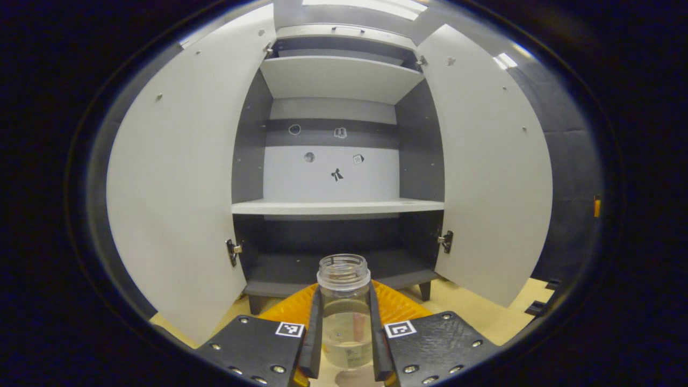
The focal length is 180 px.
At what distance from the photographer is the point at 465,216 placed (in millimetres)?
294

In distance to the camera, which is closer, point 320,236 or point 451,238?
point 451,238

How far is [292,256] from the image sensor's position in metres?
0.505

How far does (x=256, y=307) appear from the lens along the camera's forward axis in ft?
1.028

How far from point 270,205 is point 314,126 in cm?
39.3

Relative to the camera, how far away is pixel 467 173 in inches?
11.33

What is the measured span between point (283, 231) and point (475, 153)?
59.9cm

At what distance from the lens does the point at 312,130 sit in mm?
572

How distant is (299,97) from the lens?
550 millimetres

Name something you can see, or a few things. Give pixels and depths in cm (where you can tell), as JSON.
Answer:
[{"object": "grey two-door cabinet", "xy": [336, 207], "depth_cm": 31.8}, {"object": "clear plastic bottle", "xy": [344, 312]}]

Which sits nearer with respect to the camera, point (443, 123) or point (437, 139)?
point (443, 123)

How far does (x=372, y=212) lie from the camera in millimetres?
330

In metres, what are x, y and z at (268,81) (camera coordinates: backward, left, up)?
(-0.406, 0.247, 0.431)

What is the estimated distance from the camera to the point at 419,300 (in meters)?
0.403

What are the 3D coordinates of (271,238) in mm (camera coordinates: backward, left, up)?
(-545, 249, -168)

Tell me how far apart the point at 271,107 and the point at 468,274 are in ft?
2.748

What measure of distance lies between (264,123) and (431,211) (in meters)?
0.611

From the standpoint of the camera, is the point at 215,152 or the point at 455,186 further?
the point at 455,186
